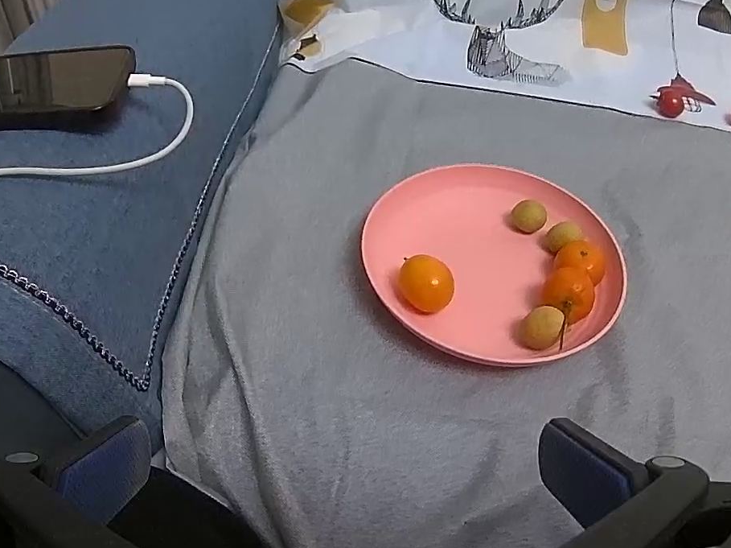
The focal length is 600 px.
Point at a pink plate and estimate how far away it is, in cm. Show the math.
Location: (451, 214)
Edge pixels: (361, 239), (626, 292)
Size in pixels = sqrt((626 - 361)^2 + (292 - 239)^2) = 270 px
Real size ≈ 19.9 cm
Depth = focal length * real size / size in pixels = 600 * 19.9 / 270 = 44.2 cm
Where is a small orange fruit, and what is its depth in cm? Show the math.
Location: (425, 279)
Edge pixels: (399, 270), (452, 296)
Size in pixels = sqrt((452 - 399)^2 + (296 - 270)^2) = 59 px
Real size ≈ 4.0 cm
Depth = focal length * real size / size in pixels = 600 * 4.0 / 59 = 40.7 cm
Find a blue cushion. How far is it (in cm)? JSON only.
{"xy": [63, 279], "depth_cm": 27.7}
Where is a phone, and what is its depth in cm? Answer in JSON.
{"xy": [71, 87], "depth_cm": 32.3}
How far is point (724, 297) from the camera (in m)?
0.42
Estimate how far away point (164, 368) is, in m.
0.36
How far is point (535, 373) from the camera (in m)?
0.38
